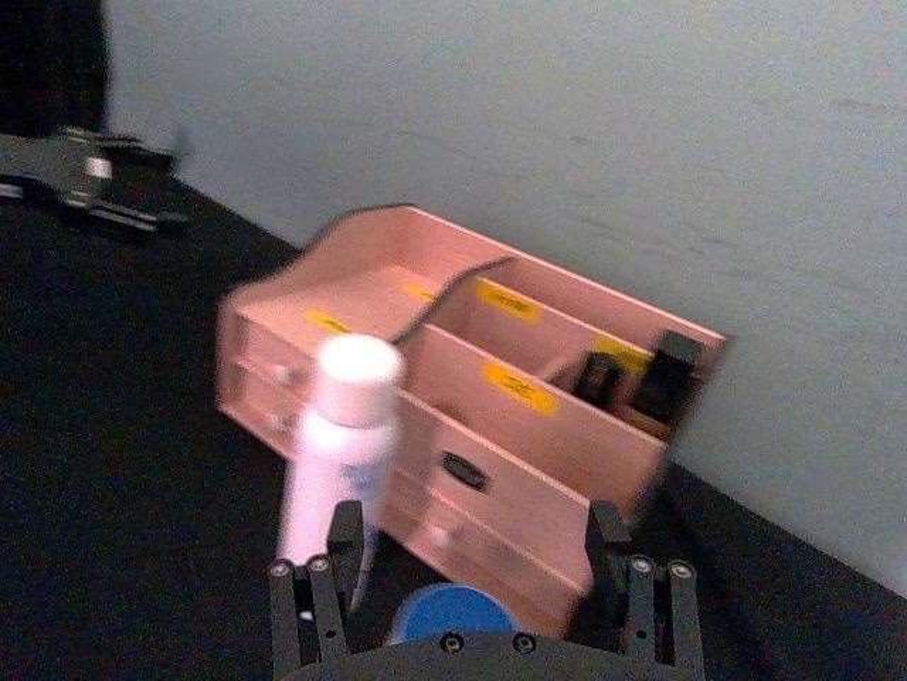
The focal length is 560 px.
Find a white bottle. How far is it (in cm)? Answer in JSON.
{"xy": [347, 426], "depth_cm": 22.6}
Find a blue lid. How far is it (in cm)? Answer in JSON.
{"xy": [440, 609], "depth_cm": 23.6}
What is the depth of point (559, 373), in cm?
36.2
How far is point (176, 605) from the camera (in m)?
0.268
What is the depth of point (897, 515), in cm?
39.6
